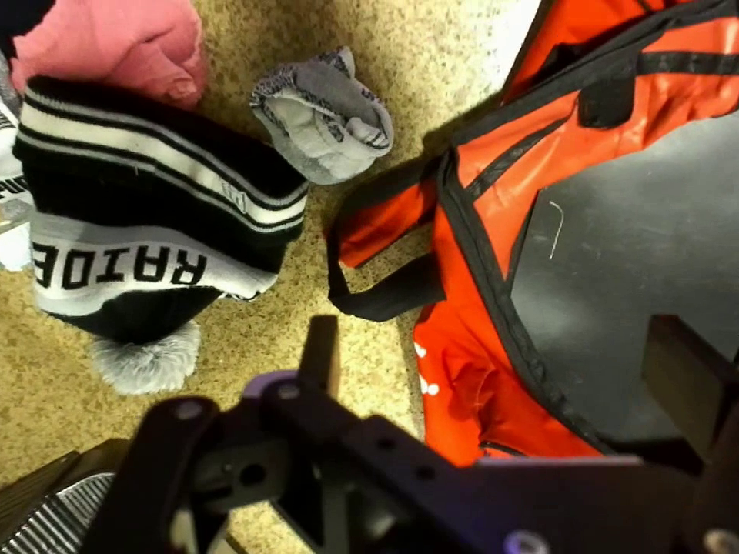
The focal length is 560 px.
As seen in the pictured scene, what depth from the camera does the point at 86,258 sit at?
0.40 m

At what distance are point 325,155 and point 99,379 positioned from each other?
0.32 meters

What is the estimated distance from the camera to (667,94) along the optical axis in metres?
0.36

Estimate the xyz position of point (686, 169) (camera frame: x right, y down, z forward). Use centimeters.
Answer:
(24.0, -8.2, 42.0)

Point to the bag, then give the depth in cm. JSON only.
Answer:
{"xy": [466, 369], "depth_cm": 44.2}

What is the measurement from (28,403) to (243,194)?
1.046 feet

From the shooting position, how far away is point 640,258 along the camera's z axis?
44.9 cm

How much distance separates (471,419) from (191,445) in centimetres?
40.3

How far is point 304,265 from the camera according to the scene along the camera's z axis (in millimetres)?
483

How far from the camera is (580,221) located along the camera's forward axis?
44.4 cm

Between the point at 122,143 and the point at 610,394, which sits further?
the point at 610,394

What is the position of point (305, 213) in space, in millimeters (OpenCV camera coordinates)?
(-53, -52, 469)

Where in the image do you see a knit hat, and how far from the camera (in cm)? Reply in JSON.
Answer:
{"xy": [155, 193], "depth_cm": 42.9}

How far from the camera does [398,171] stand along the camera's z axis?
0.43 m

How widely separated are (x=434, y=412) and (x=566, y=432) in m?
0.11

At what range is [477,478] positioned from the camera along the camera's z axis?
84mm

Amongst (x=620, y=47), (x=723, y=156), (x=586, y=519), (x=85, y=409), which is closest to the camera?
(x=586, y=519)

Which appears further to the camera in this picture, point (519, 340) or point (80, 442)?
point (80, 442)

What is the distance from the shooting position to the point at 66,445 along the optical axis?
0.56m
